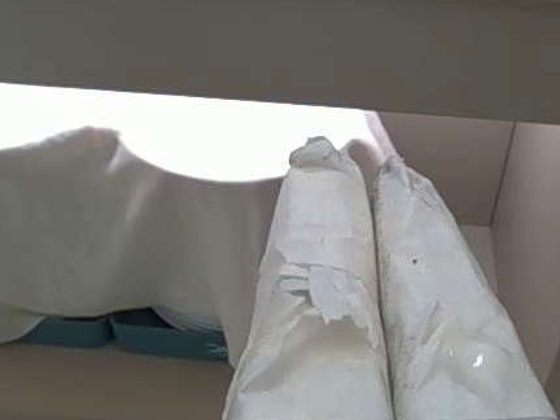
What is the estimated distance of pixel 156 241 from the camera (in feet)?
2.607

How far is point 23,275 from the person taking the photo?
33.19 inches

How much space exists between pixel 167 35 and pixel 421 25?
0.531 ft

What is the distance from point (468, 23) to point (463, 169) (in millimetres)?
549

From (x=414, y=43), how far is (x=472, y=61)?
40 mm

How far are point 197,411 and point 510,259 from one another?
1.253 feet

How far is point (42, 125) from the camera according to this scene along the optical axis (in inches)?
31.38

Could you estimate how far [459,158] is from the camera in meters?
1.048

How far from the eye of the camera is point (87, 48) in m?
0.565

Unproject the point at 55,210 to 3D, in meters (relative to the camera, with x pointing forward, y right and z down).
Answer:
(0.805, -0.213, 0.001)

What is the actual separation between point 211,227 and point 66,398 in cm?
26.1

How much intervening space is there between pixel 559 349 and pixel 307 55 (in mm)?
347

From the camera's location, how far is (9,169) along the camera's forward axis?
78.8 centimetres

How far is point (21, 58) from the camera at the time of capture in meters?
0.576

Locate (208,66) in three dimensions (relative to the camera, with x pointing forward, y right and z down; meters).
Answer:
(0.564, -0.047, -0.095)

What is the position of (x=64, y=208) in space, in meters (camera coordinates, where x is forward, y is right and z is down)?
(0.803, -0.203, -0.002)

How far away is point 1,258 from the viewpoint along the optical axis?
83.4 centimetres

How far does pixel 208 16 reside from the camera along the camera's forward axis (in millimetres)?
537
